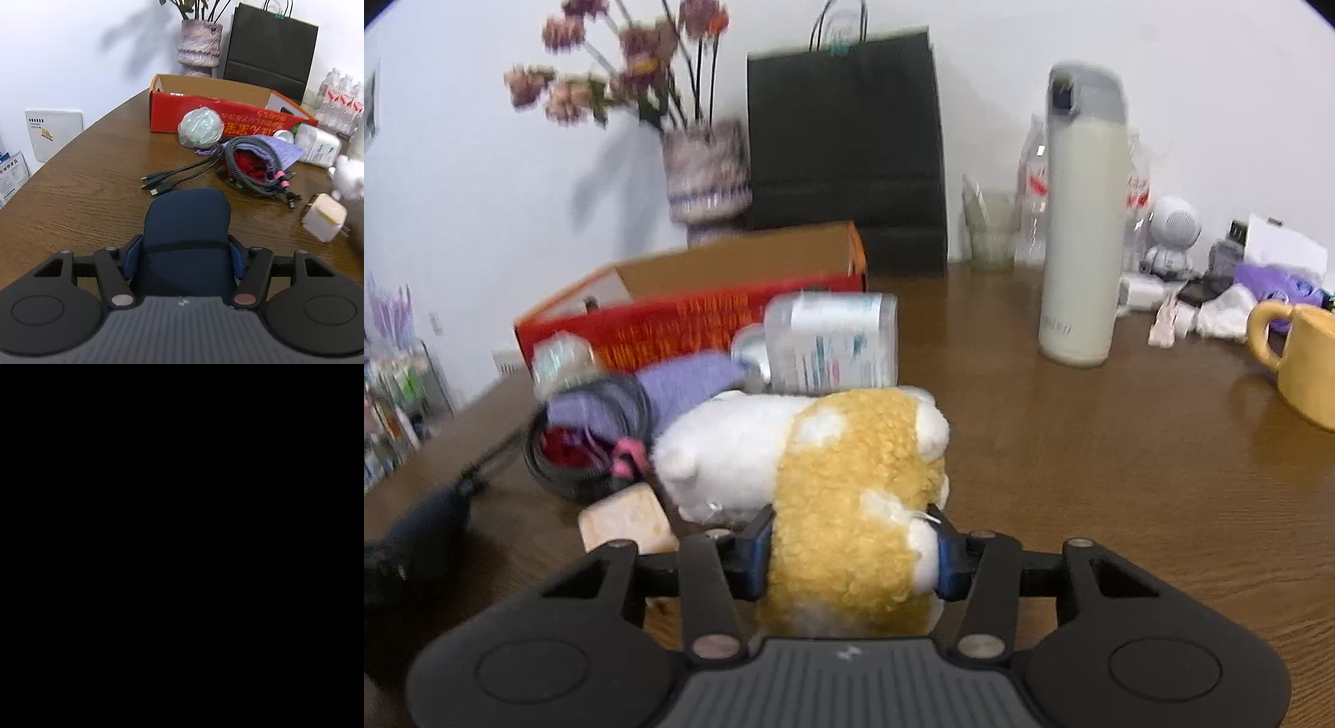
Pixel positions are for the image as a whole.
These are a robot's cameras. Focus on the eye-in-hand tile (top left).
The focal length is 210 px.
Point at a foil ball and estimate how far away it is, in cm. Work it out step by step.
Pixel: (200, 127)
Endpoints: (177, 128), (223, 128)
Size in pixels = 223 - 177 = 46 px
Physical size ≈ 6.6 cm
Depth = focal length · physical size / size in pixels = 210 · 6.6 / 46 = 30.1 cm
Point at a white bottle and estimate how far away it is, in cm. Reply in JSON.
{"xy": [317, 144], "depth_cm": 30.1}
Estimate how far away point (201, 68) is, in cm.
54.4
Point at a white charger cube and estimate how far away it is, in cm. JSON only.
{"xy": [325, 221], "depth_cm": 18.3}
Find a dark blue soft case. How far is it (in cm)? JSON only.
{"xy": [186, 221], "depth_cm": 12.5}
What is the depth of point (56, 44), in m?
0.62
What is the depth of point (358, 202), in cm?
26.2
